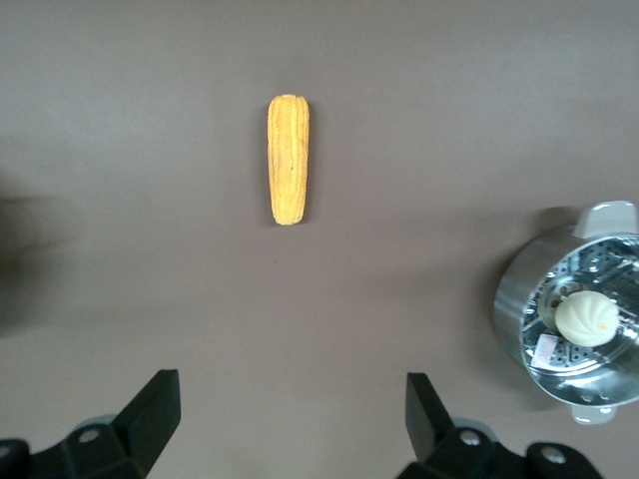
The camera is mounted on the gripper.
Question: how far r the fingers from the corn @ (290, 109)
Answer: 35.1 centimetres.

